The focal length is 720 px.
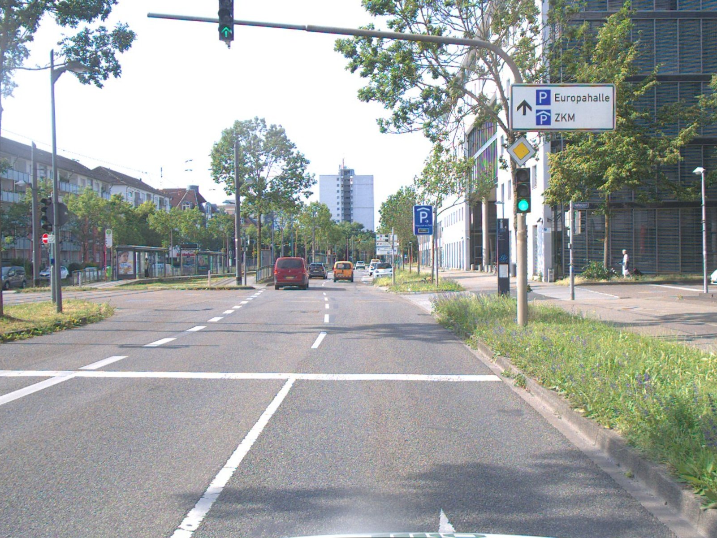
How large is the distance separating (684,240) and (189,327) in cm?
3275

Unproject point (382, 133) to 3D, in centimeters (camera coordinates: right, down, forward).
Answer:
(58, -307, 1720)

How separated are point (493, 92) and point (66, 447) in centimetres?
1139

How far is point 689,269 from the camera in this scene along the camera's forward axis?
135ft

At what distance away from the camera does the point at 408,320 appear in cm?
1985

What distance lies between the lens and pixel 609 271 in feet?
123

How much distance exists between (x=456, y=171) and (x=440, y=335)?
25725 millimetres

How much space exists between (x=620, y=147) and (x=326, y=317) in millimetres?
20090

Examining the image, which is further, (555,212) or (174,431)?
(555,212)

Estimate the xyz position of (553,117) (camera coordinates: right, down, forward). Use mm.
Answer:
(3660, -2713, 13431)

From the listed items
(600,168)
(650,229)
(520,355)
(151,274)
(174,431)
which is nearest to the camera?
(174,431)

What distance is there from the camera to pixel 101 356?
12.1m

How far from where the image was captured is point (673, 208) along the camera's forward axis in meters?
41.0

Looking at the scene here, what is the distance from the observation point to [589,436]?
643 centimetres

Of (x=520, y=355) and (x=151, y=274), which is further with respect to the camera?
(x=151, y=274)

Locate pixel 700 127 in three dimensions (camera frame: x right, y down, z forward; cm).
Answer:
(1972, -775, 4085)

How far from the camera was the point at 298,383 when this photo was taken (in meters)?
9.40

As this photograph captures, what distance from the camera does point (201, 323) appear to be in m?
18.7

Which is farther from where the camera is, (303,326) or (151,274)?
(151,274)

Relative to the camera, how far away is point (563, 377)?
26.3ft

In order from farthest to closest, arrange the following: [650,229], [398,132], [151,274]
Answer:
1. [151,274]
2. [650,229]
3. [398,132]

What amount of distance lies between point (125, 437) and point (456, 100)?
12.0 meters

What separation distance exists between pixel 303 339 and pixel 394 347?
2.41 meters
